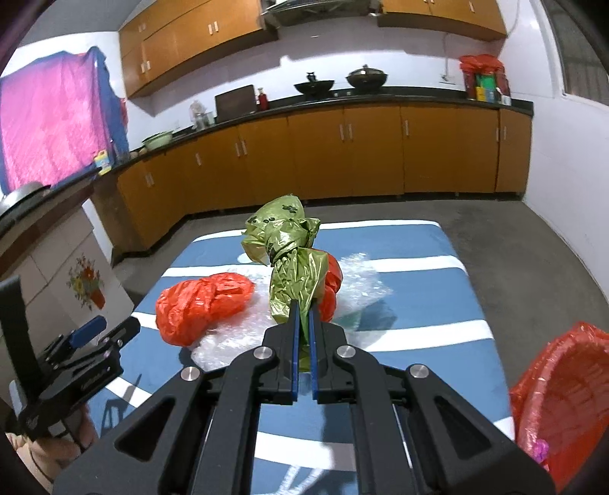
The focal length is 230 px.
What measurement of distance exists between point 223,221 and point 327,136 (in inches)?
41.79

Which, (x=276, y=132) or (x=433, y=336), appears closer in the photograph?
(x=433, y=336)

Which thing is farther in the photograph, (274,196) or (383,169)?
(274,196)

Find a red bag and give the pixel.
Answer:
(331, 289)

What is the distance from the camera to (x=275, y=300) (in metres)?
0.133

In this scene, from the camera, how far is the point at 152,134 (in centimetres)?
205.8

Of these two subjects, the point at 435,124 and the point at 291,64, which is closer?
the point at 435,124

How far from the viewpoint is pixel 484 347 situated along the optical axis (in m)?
0.186

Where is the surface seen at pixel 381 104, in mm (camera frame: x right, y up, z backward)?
(495, 909, -1237)

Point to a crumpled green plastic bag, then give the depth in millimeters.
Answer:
(289, 255), 145 millimeters

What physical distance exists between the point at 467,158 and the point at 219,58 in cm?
229.5

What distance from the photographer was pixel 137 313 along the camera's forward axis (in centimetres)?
33.3

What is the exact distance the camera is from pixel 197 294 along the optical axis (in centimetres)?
23.3

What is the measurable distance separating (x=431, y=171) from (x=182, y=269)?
1.610 m

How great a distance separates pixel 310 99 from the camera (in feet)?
5.059

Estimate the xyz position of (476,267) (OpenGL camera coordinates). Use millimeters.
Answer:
(847, -96, -924)

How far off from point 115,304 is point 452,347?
112.9 cm

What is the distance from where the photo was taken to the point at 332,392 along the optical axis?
65 mm

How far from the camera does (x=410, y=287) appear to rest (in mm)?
291
